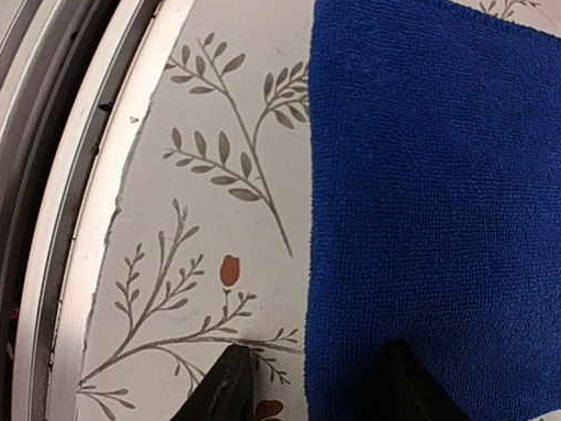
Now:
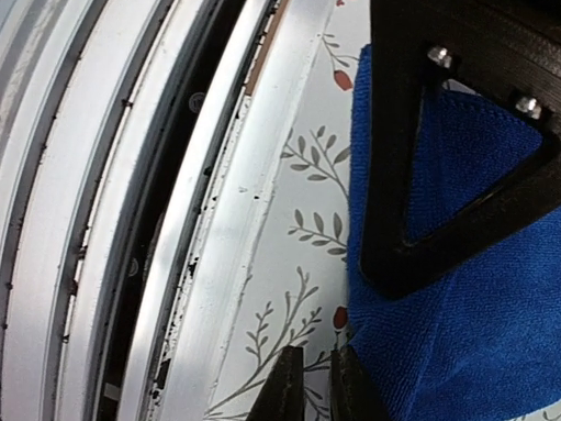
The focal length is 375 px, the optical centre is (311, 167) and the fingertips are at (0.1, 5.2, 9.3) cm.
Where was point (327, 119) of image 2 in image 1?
[218, 26]
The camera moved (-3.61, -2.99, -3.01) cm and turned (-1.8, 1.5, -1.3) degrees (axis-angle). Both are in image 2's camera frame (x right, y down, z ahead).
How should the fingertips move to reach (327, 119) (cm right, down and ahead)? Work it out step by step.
Same point in image 1: (218, 26)
Lens distortion: large, but it mostly cancels out here
With the camera's turn undone = (218, 26) rotated by (1.8, -1.5, 1.3) degrees = (210, 9)
Parallax in x = 210 - 327 = -117 px
Pixels from centre = 210 - 311 = -101 px
Depth = (focal length * move right - pixels from centre * move ahead) / parallax = (375 * (-3.61) - (-101) * (-3.01)) / (-117) = (-1353.75 - 304.01) / (-117) = -1657.76 / (-117) = 14.2 cm
Right of the camera = (x - centre x) * depth / focal length = (327 - 311) * 14.2 / 375 = 0.6 cm
Down from the camera = (y - centre y) * depth / focal length = (119 - 167) * 14.2 / 375 = -1.8 cm
Offset = (right, down, depth) - fingertips = (0.6, -1.8, 14.2) - (0.1, 5.2, 9.3) = (0.5, -7.0, 4.9) cm
Would closing now pinch that exact spot? no
